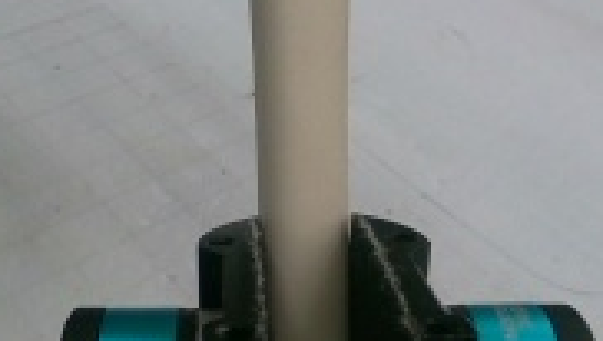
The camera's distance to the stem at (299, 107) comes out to 3.7 in.
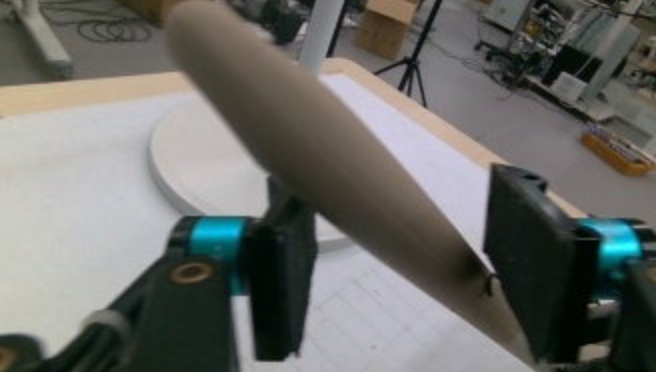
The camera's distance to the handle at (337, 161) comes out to 3.1 in.
